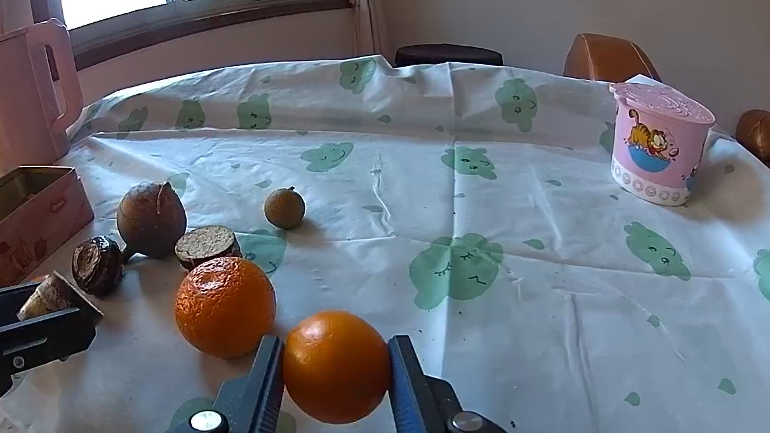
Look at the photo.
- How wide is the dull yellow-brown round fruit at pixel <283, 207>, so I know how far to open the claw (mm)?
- 25 mm
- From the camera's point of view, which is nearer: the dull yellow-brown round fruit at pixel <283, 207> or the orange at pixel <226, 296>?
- The orange
